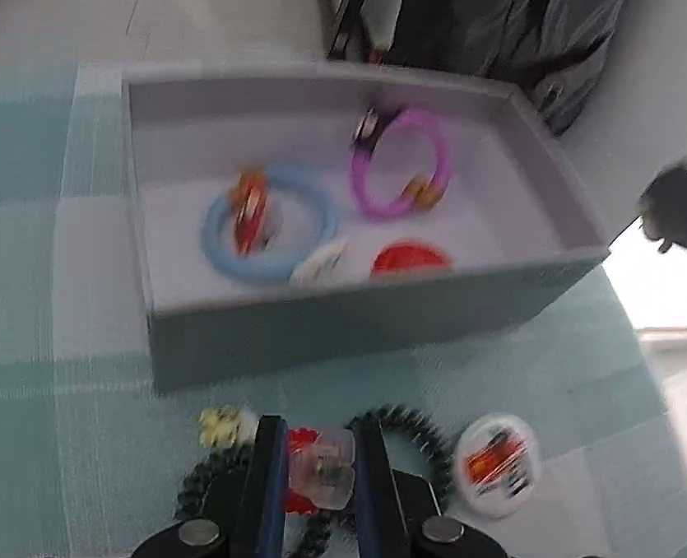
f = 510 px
The z-distance from the camera to the surface at (206, 77) is 17.1 cm.
The camera sees the surface at (54, 528) at a depth of 12.9 cm.
The distance from the camera to the surface at (74, 354) is 16.3 cm.
